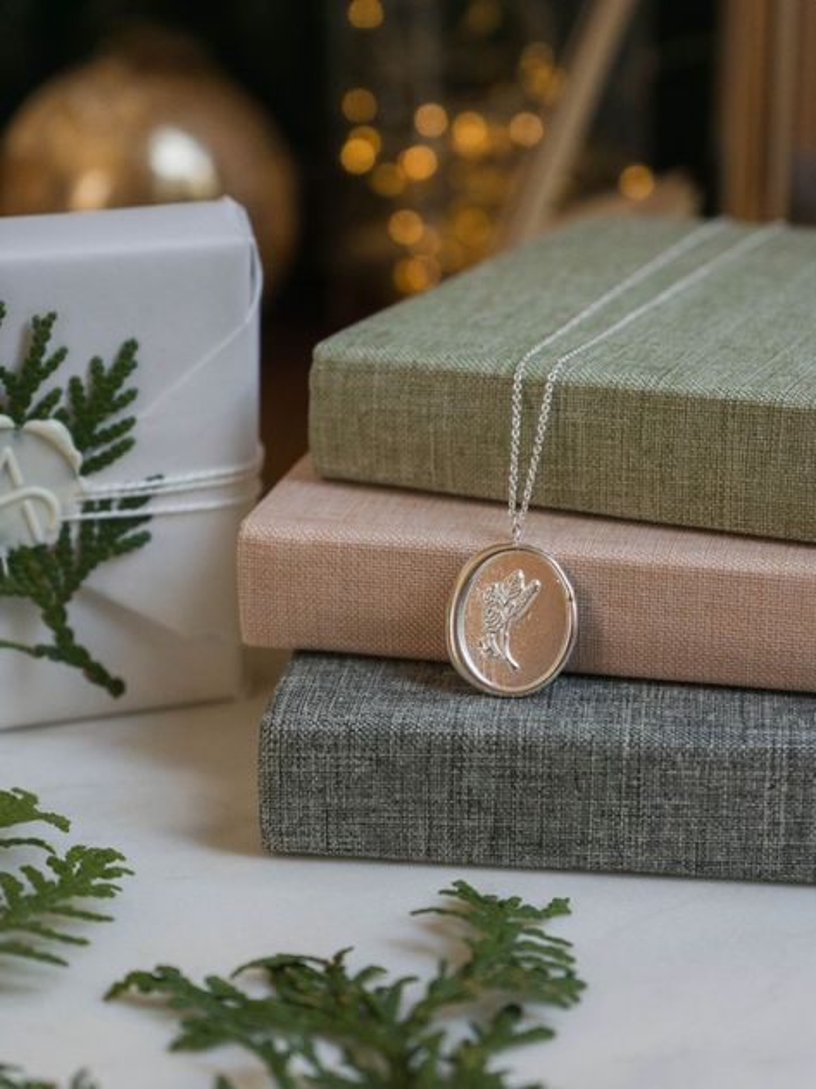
> Give me the range from the camera to the silver necklace at column 516, row 572. [inches] Digits only.
15
> please estimate depth for the cedar sprig at column 102, row 409
[inches] Digits only.
16
> Check whether the width of the silver necklace at column 516, row 572 is under 1.1 inches. (Y/N)
Y.
